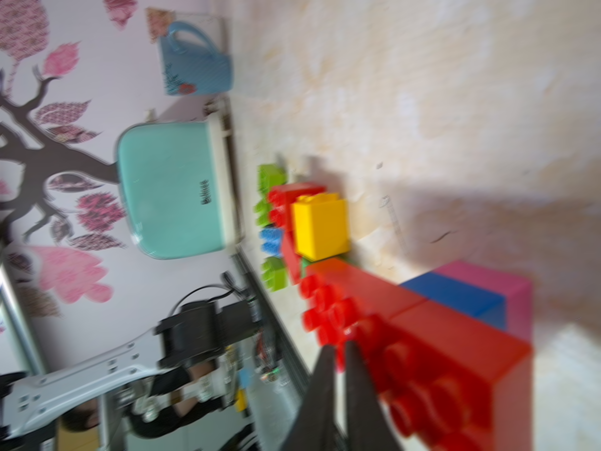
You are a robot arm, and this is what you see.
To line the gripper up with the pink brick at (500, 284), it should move 0.06 metres to the right and 0.02 metres up.
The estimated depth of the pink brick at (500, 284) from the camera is 0.10 metres.
